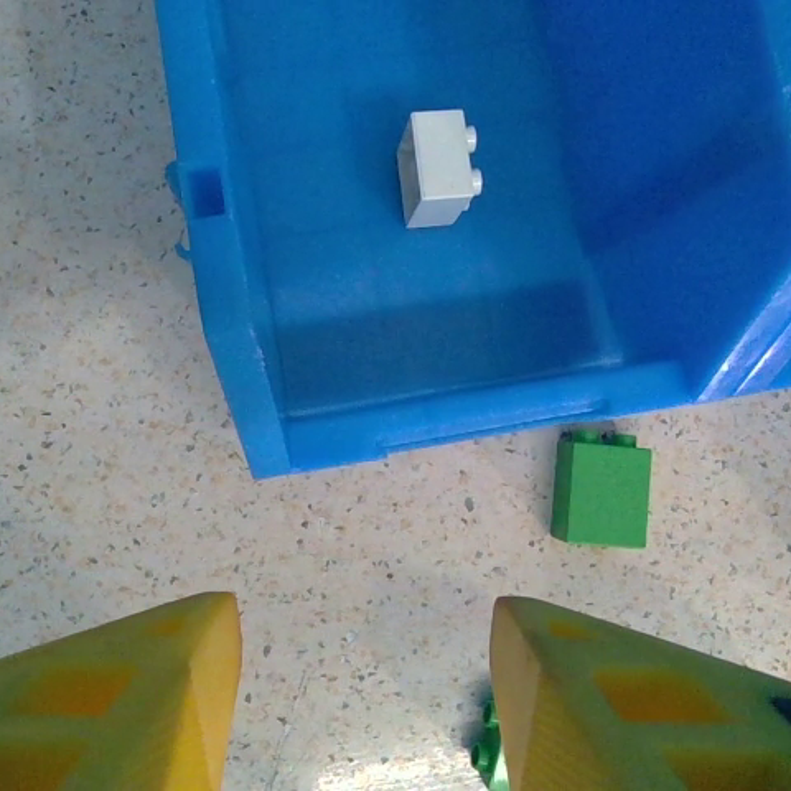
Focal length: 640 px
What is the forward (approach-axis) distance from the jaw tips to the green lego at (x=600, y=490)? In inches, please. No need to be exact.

Around 5 inches forward.

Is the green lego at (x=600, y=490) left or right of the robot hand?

I'm going with right.

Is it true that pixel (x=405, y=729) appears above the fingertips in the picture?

No.

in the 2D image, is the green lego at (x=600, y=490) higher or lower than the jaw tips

The green lego at (x=600, y=490) is higher in the 2D image.

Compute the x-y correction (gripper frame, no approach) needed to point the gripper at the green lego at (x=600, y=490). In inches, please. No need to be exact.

Shift 3 inches right and 3 inches down.

